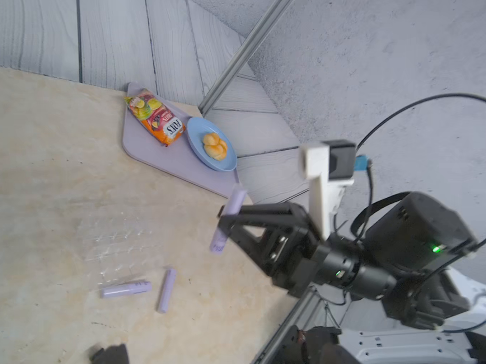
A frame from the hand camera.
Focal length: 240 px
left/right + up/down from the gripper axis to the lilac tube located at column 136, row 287 left 14 centimeters, then down 20 centimeters
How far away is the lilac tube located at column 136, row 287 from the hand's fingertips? 35 centimeters
